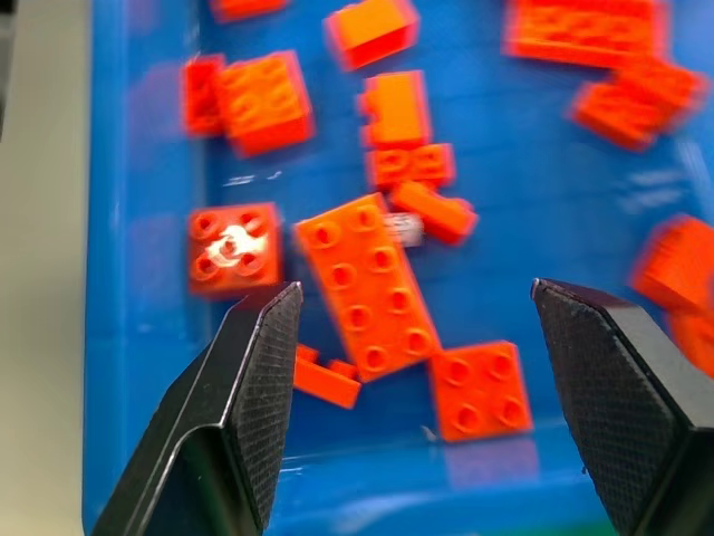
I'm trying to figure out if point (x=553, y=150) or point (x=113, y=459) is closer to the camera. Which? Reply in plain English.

Pretty sure it's point (x=113, y=459).

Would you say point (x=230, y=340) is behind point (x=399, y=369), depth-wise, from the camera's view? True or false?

False

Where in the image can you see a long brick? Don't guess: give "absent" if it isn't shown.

(x=365, y=285)

